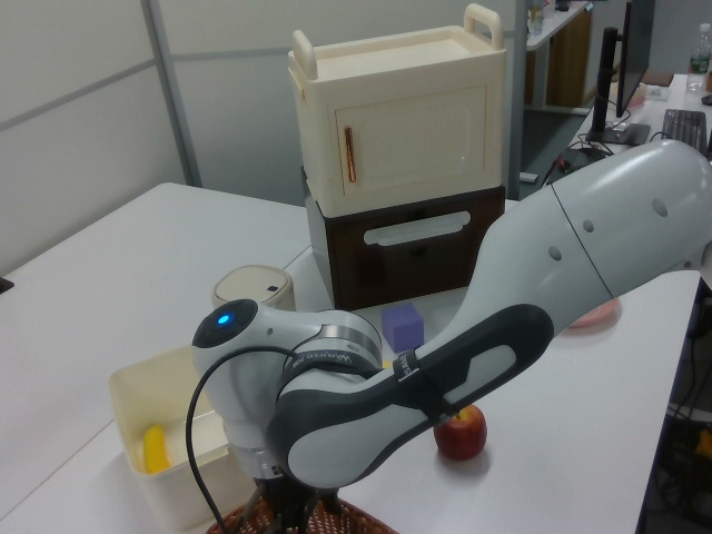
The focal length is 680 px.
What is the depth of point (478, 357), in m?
0.528
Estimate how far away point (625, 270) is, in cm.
52.8
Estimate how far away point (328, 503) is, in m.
0.838
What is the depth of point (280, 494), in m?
0.714
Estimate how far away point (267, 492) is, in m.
0.717
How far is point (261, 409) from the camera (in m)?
0.643
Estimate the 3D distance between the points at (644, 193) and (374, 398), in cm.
26.1
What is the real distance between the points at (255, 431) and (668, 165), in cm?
43.4
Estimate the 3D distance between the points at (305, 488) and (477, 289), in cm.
31.7
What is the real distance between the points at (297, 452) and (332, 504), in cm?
31.9
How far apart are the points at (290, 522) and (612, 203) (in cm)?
47.6
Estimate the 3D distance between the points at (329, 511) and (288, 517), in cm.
12.4
